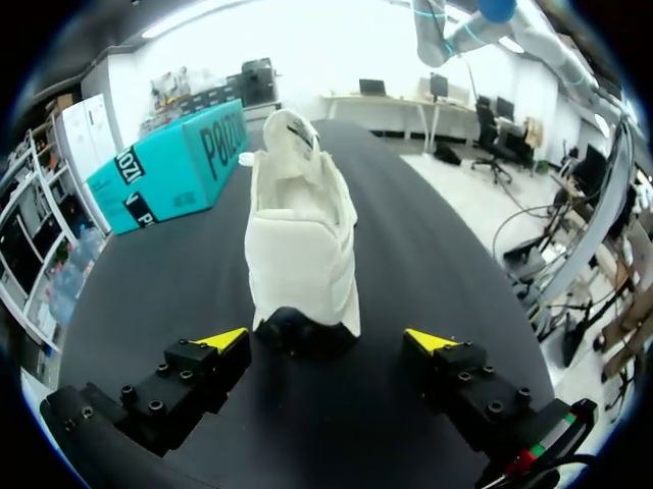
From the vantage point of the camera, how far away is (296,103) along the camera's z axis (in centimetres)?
242.2

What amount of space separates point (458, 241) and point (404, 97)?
9.565 feet

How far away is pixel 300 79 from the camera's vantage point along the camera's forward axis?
7.181ft

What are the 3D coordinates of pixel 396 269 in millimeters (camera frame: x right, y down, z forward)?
(73, 21, 219)

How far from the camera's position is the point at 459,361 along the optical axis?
0.200ft

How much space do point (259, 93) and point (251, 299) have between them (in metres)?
2.75

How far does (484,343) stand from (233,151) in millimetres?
574

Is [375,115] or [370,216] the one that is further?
[375,115]

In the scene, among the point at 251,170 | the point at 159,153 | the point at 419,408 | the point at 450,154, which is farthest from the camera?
the point at 450,154

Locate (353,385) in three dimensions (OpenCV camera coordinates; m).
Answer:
(0.020, 0.104, 0.141)

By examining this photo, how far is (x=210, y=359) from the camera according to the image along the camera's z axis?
67 mm

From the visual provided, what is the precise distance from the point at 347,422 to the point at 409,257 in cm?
18.0

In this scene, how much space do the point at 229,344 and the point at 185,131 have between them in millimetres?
307

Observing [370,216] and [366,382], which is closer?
[366,382]

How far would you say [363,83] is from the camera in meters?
2.12

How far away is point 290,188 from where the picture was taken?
17.4 cm

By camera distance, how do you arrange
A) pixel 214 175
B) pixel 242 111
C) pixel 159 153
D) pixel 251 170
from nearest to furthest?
pixel 159 153 < pixel 214 175 < pixel 251 170 < pixel 242 111

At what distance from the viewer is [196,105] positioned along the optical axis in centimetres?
189.3

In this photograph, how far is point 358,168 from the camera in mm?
402

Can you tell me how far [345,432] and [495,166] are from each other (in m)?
3.25

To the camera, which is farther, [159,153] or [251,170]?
[251,170]

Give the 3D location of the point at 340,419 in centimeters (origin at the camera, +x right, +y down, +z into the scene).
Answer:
(1.0, 12.4, 12.2)

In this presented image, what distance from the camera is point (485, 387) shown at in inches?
1.75
